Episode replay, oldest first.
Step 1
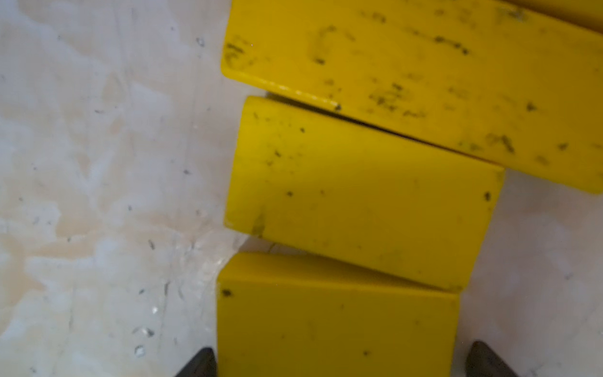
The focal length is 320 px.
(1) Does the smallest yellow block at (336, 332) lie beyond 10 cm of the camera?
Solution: No.
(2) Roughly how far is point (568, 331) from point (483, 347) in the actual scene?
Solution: 2.6 cm.
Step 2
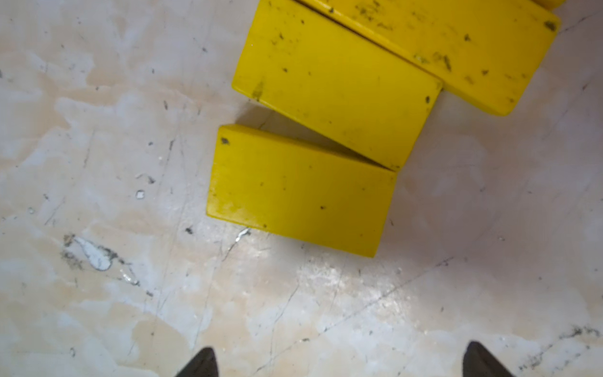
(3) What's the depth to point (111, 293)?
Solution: 14.5 cm.
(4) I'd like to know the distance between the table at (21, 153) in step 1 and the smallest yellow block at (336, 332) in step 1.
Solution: 10.0 cm.
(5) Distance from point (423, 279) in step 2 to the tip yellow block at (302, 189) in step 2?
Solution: 6.1 cm.
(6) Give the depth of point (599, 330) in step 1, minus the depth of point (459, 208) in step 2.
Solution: -3.2 cm.
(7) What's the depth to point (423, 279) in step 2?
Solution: 12.6 cm.
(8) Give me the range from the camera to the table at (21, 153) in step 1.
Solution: 10.1 cm.
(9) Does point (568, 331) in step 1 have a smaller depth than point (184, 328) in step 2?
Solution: Yes.
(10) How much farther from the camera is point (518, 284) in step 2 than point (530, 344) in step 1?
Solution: 3.1 cm.
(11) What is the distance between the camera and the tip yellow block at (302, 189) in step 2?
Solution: 11.0 cm.
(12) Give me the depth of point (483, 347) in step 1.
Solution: 8.9 cm.
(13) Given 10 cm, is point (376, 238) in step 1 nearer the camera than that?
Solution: Yes.
